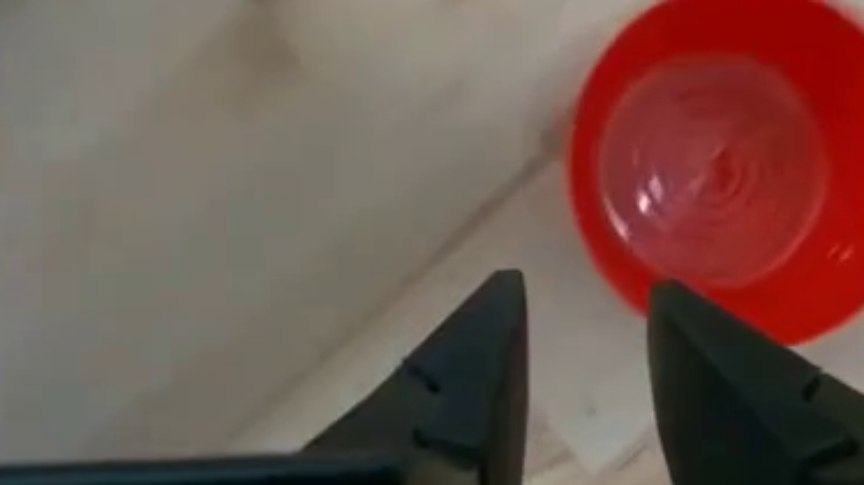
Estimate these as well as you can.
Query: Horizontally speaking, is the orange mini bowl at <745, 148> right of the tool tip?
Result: yep
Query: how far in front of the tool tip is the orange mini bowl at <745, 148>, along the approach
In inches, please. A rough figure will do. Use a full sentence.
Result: Only counting the approach direction, the orange mini bowl at <745, 148> is forward of the fingertip plane by 7 in.
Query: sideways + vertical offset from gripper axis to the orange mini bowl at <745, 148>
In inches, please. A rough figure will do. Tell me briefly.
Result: Move the gripper 3 in right and 1 in down.
